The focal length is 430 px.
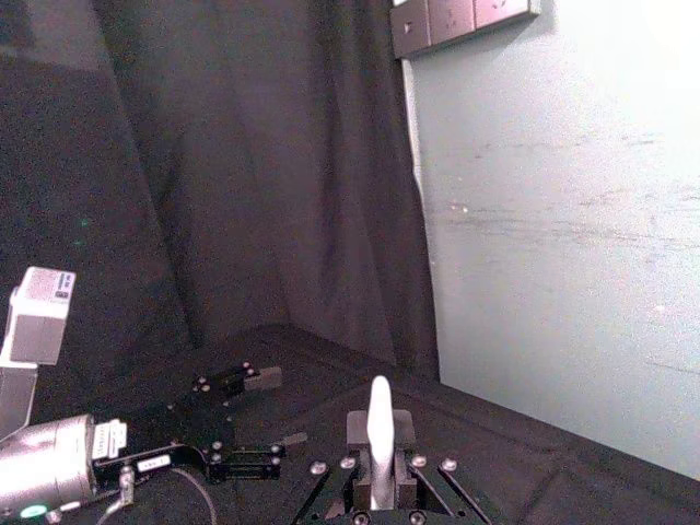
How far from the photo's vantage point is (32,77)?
1.902 ft

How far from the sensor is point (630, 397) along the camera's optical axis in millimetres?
683

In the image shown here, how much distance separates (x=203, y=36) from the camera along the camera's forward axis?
691 millimetres

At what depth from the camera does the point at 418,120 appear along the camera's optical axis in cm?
84.8

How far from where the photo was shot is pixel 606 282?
665 millimetres

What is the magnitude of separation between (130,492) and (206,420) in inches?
2.61

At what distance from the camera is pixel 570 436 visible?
42.8 centimetres

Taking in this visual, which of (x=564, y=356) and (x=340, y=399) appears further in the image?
(x=564, y=356)

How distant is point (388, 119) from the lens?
2.708 feet

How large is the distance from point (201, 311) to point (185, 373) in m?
0.13

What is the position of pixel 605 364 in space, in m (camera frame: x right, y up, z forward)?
(0.419, -0.167, 0.699)

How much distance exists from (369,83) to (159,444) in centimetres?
70.6

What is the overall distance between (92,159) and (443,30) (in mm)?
592

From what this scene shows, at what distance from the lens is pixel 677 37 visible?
1.741 feet

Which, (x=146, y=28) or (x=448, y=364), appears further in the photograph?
(x=448, y=364)

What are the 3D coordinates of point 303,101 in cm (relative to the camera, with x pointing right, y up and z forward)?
(-8.3, 29.4, 78.0)

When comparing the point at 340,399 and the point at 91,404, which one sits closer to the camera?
the point at 340,399
